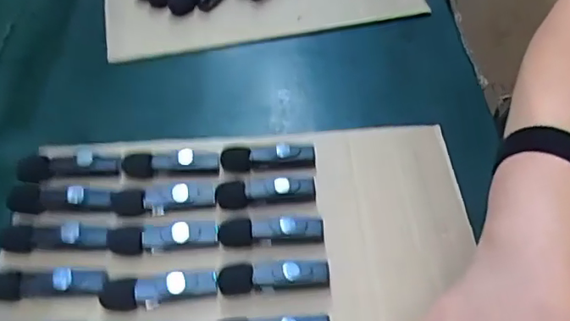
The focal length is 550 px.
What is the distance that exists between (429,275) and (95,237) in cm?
21.0

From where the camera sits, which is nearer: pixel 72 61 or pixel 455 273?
pixel 455 273

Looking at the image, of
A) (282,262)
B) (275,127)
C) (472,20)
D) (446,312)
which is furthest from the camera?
(472,20)

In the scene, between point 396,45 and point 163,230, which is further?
point 396,45

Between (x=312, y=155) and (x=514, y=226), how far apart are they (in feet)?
0.493

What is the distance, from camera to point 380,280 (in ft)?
1.111

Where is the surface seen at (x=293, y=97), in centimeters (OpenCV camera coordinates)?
(0.8, -5.1, 45.0)

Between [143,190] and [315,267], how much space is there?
0.126 m

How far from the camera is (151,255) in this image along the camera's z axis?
353 mm

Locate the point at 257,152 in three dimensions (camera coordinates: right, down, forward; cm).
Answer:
(-1.8, -0.6, 38.8)

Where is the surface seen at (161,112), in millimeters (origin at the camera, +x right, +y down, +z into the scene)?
(-97, -39, 452)

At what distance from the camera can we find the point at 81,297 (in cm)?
33.6

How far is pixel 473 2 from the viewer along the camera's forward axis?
78.7cm

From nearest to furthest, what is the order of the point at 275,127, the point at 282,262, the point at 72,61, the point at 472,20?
the point at 282,262 → the point at 275,127 → the point at 72,61 → the point at 472,20

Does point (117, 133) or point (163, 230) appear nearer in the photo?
point (163, 230)

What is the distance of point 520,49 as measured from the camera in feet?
2.703

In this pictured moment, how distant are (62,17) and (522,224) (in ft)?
1.527

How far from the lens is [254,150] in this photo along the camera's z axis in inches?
15.26

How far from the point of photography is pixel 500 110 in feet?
1.879

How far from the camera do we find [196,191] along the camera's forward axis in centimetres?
37.4

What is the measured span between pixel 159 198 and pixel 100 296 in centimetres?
6.9

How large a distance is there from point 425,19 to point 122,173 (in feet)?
1.019

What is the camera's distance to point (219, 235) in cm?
35.6
